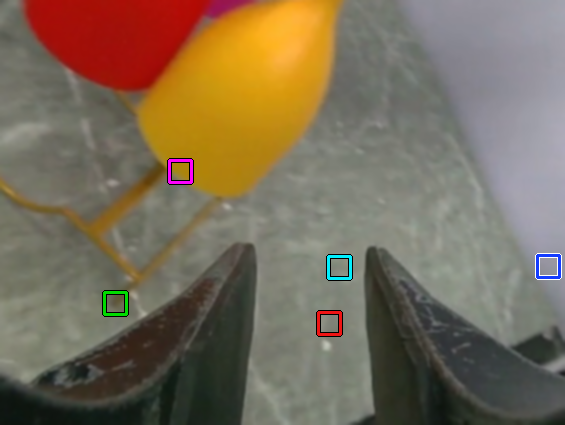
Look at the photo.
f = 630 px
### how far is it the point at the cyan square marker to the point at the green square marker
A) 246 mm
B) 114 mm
A

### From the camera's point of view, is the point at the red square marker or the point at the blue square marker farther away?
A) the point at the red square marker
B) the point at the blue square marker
B

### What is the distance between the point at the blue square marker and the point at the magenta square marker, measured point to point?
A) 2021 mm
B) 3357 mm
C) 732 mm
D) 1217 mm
C

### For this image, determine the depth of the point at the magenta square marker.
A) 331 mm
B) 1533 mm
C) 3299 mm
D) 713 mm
A

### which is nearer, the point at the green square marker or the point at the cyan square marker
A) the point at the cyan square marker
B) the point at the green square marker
B

